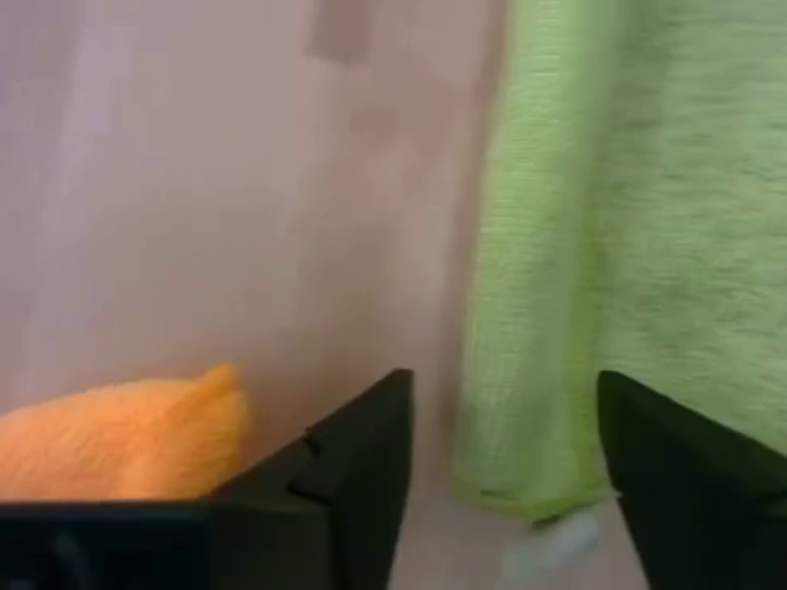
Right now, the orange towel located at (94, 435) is 7.5 centimeters from the gripper tips.
